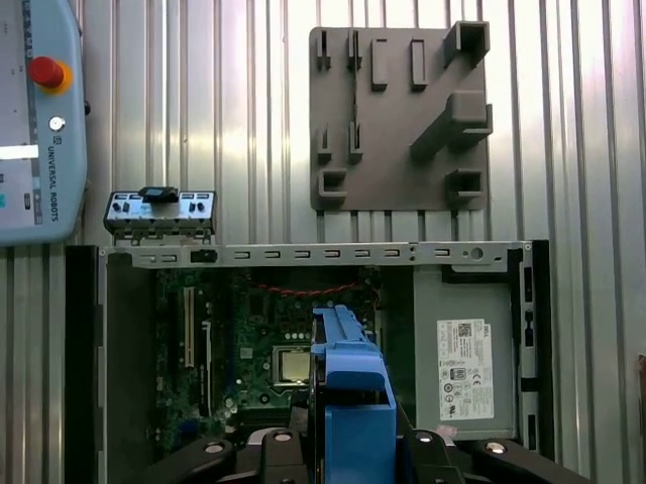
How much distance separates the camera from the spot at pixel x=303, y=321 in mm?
438 mm
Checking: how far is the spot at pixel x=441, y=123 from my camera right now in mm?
358 mm
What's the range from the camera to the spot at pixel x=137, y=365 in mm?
370 mm
